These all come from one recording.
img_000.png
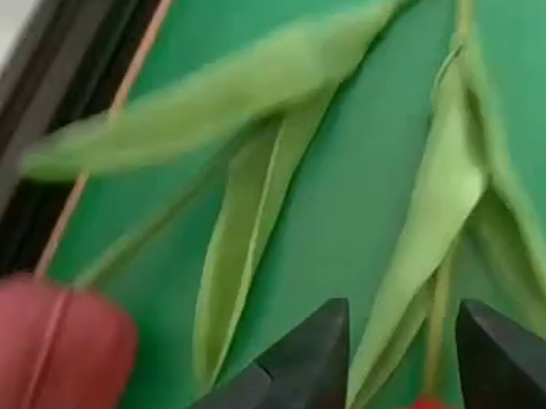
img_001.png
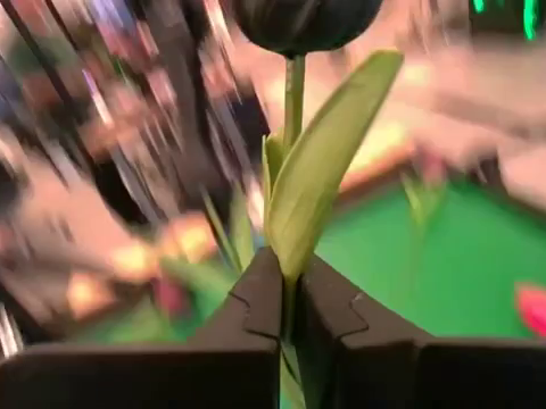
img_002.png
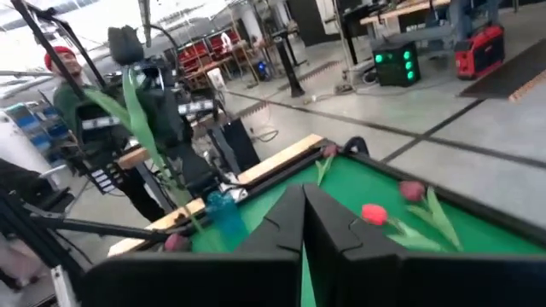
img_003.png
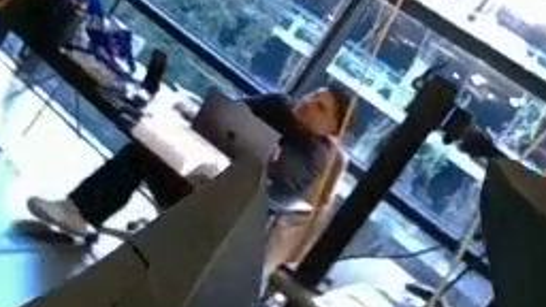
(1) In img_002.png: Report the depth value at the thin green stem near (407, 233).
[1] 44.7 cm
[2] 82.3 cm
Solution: [1] 44.7 cm
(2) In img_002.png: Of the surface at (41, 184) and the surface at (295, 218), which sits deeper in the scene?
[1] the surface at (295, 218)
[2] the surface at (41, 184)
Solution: [2] the surface at (41, 184)
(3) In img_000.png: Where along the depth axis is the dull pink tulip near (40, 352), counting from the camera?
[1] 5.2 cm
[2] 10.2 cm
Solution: [2] 10.2 cm
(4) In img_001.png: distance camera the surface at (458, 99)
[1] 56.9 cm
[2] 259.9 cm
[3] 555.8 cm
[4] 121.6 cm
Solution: [2] 259.9 cm
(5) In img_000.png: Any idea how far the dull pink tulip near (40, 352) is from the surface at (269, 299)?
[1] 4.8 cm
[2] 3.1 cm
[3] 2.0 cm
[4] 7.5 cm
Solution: [1] 4.8 cm
